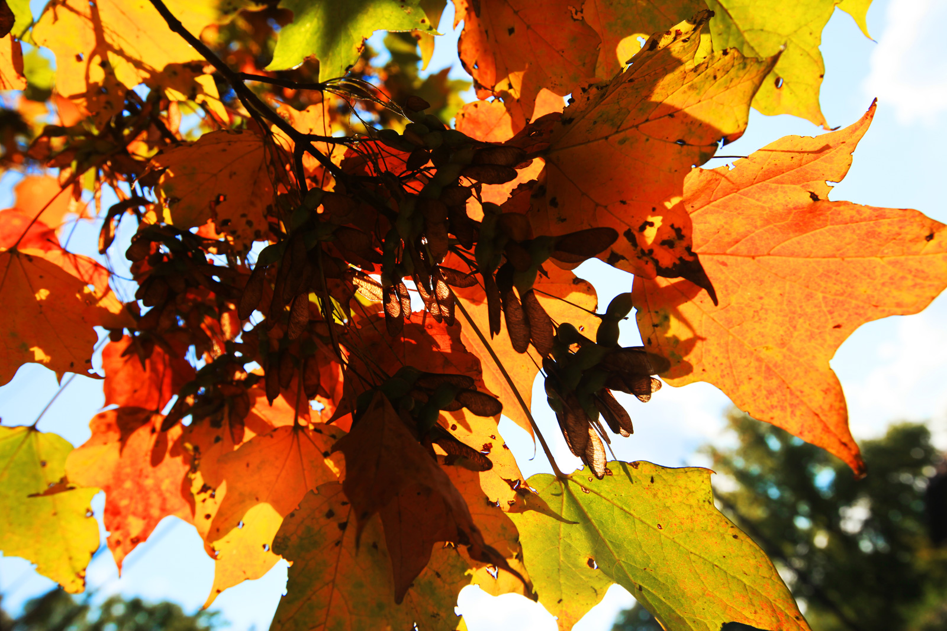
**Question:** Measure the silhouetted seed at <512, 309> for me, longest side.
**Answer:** Approximately 2.4 centimeters.

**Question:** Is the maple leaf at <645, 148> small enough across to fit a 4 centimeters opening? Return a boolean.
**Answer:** False

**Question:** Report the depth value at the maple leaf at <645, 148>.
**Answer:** 19.1 centimeters from the camera.

